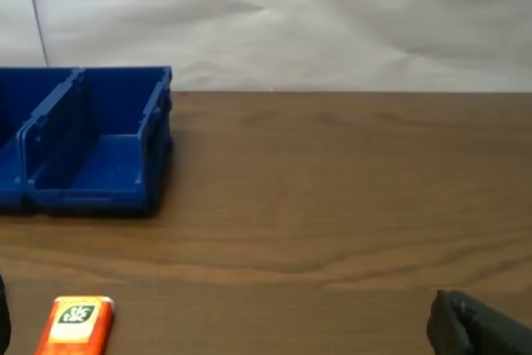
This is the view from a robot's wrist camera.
end effector aim correction toward the orange pack at (71, 343) = 92 millimeters to the left; 150 millimeters down
approach-axis distance from the jaw tips to the orange pack at (71, 343) = 106 millimeters
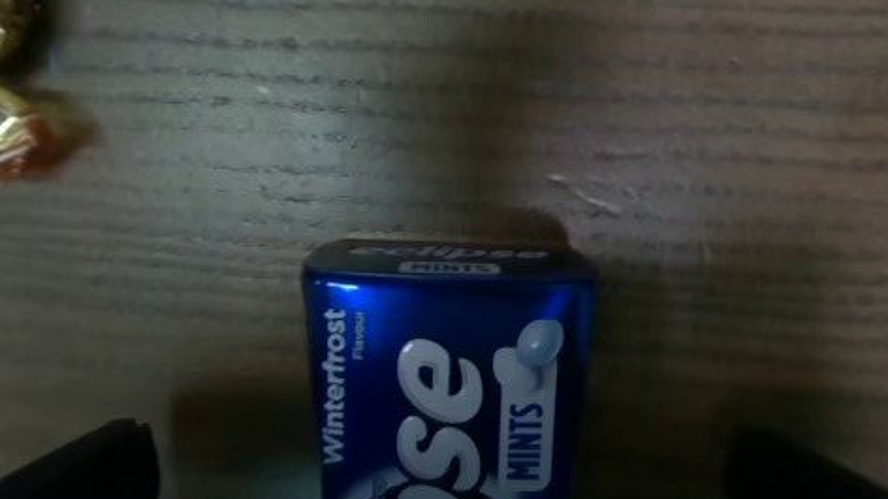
end effector aim correction toward the mint box at (450, 402) = 0 millimeters to the right; 18 millimeters up
